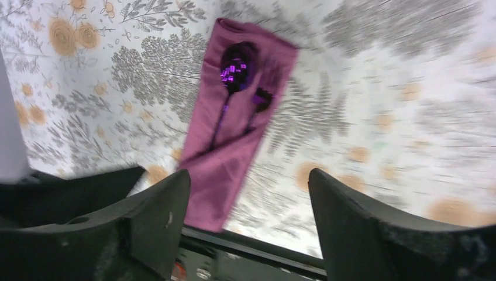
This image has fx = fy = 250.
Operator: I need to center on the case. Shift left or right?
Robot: Left for the case.
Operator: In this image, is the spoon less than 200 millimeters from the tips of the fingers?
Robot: Yes.
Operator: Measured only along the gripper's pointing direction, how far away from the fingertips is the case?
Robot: 99 millimeters in the pointing direction.
